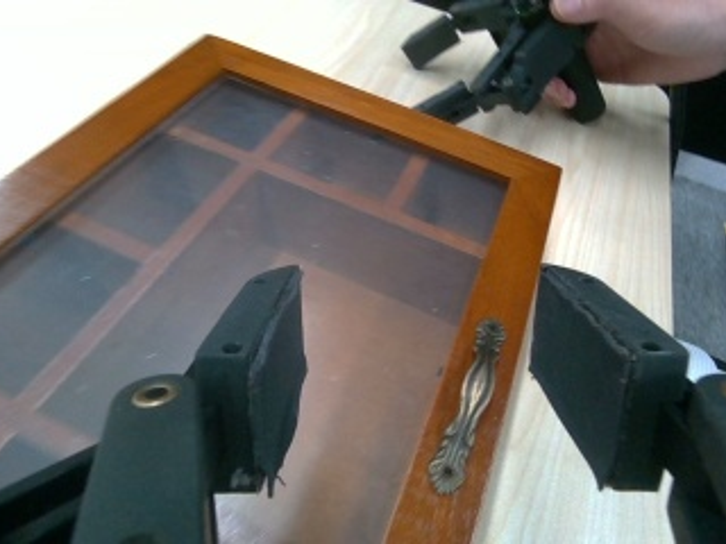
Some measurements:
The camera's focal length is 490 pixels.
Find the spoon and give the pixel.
I can't answer that: there isn't a spoon in the photo.

How long would a straight line from the surface at x=162, y=232 to the surface at x=584, y=175 be? Tell me briefly.
My estimate is 0.281m.

Where in the image do you see the small brass handle, and how far from the camera (in m)?
x=468, y=406, 0.155m

